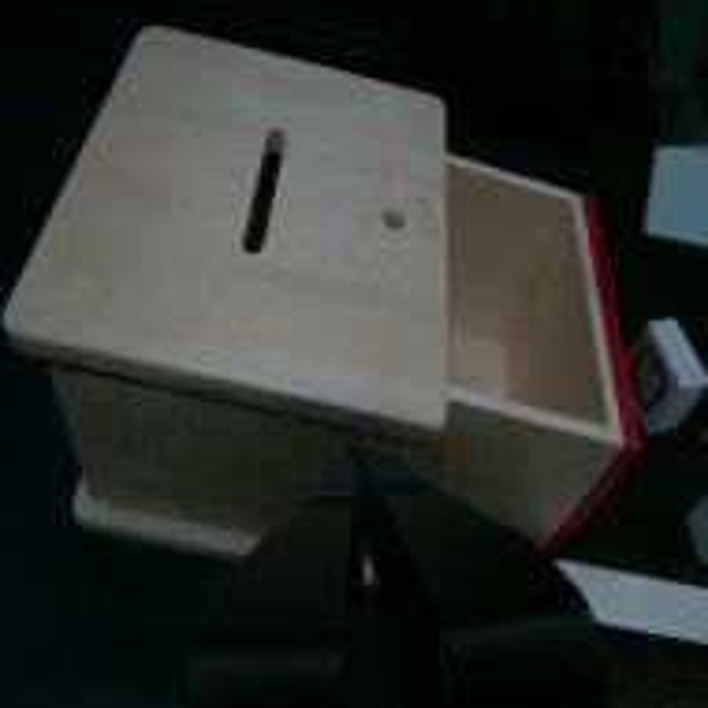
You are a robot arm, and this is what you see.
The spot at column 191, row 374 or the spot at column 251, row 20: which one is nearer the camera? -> The spot at column 191, row 374.
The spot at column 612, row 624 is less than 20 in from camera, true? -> Yes.
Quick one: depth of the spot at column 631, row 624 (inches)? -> Around 9.9 in.
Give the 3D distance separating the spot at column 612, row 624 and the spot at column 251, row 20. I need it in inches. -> Around 16.3 in.
